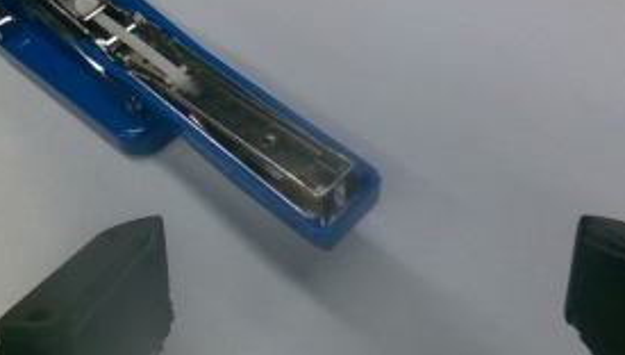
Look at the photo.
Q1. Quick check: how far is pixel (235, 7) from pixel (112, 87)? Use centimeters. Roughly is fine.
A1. About 7 centimeters

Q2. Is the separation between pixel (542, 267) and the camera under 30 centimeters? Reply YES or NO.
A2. YES

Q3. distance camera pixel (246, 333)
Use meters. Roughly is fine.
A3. About 0.14 meters

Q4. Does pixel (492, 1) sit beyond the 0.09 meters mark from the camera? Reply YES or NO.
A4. YES

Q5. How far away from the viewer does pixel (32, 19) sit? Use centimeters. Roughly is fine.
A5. About 20 centimeters

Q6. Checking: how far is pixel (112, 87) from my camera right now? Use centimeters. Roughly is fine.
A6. About 18 centimeters

